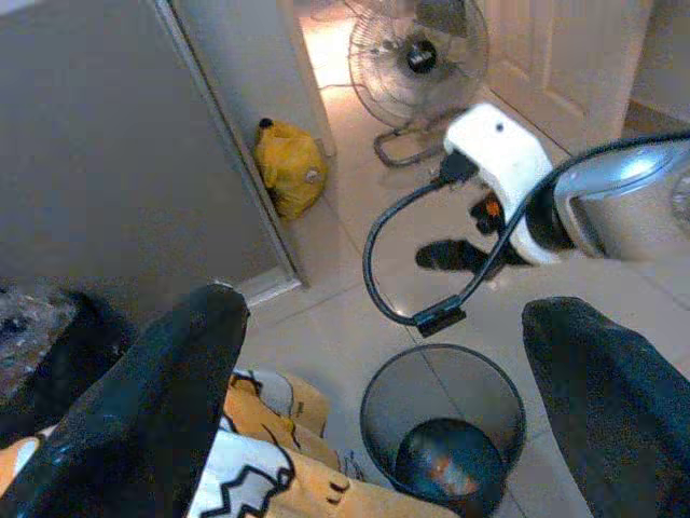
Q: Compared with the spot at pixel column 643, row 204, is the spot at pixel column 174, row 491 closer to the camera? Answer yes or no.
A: Yes
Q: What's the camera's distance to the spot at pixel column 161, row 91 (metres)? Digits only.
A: 0.835
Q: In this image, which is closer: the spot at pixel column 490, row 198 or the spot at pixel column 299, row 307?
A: spot at pixel column 490, row 198
